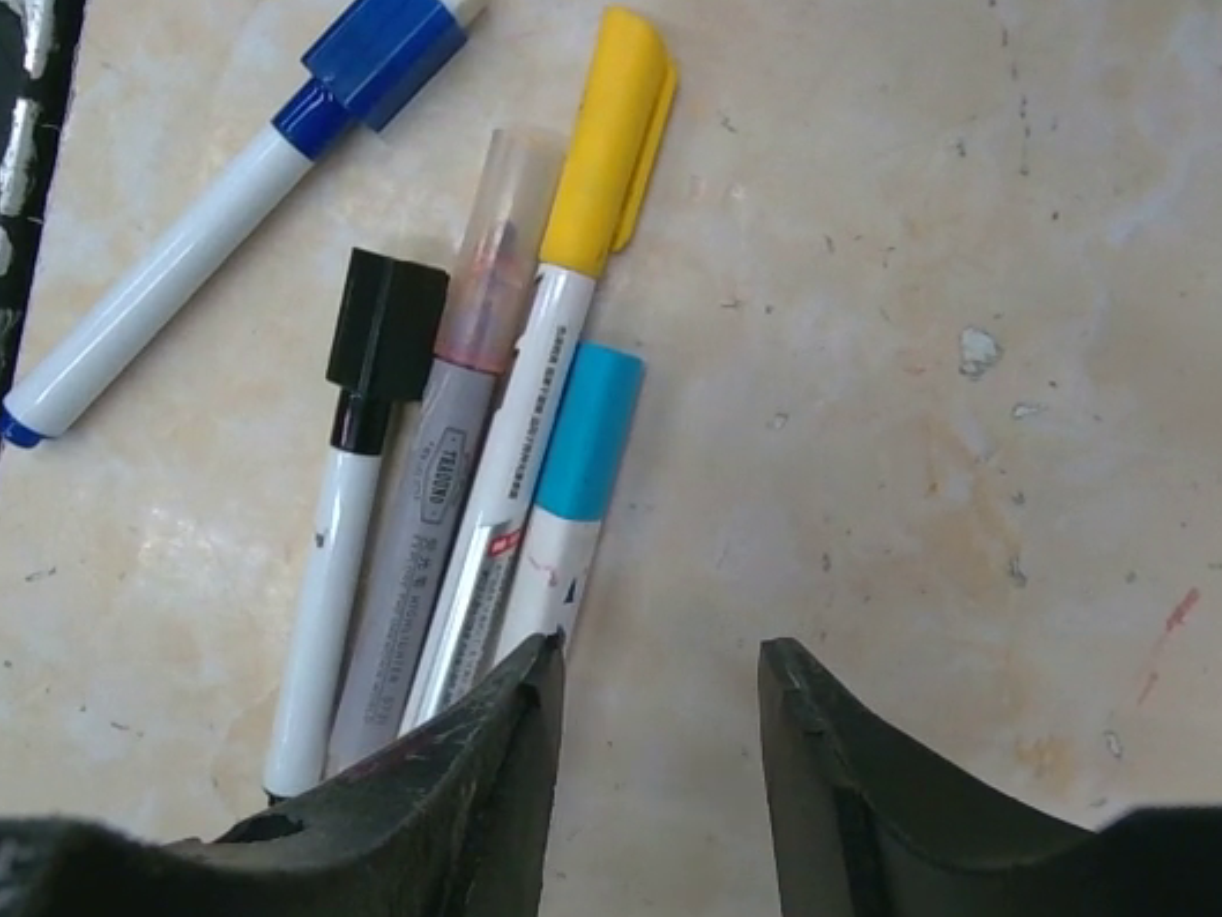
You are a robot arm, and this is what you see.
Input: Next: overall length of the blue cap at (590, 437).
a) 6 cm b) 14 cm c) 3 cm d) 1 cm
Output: c) 3 cm
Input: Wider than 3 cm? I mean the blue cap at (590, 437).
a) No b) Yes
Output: a) No
